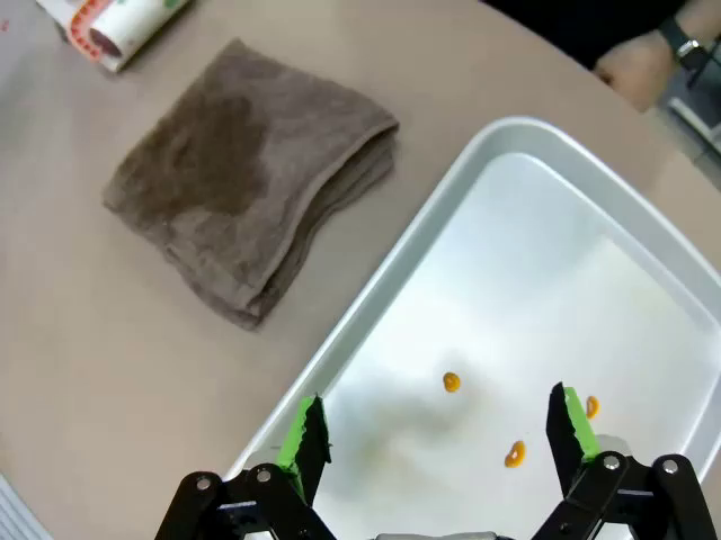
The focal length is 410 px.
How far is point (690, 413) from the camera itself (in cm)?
23.1

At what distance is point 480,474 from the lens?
23.1 cm

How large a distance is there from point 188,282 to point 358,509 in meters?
0.180

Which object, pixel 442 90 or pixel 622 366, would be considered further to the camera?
pixel 442 90

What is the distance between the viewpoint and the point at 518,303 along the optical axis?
24.8 centimetres

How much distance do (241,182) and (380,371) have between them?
144 mm

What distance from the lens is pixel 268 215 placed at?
231 mm

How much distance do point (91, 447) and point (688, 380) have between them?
1.471 ft

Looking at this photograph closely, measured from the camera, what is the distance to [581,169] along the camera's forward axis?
0.808 feet

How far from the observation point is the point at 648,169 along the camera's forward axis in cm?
26.2

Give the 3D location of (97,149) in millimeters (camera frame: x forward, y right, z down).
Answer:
(272, -206, -105)

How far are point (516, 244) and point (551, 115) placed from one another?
0.111 metres

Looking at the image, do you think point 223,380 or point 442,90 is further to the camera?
point 442,90

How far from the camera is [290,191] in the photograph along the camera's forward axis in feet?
0.755

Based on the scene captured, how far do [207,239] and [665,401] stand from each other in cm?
33.8

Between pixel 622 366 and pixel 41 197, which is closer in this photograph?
pixel 622 366

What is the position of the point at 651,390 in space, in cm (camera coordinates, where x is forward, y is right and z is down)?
(23.5, 21.4, 8.0)

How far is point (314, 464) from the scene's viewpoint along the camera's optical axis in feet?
0.359

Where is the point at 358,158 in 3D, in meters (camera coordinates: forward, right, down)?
(0.239, 0.002, -0.074)

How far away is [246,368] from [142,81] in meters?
0.247

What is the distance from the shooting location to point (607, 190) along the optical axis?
0.805ft
